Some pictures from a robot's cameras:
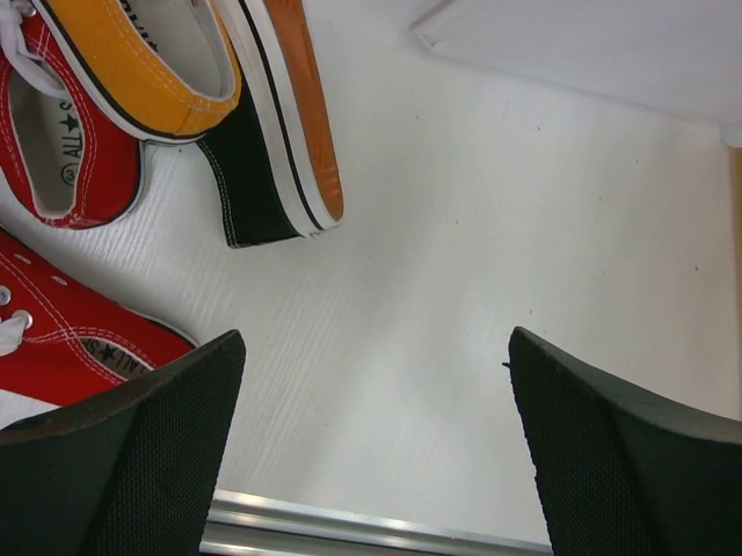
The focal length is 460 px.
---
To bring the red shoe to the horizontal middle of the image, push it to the right.
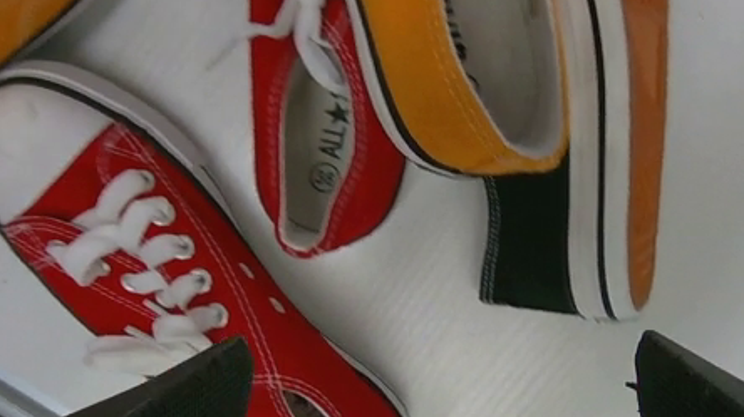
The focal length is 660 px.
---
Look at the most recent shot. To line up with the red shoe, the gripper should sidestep left.
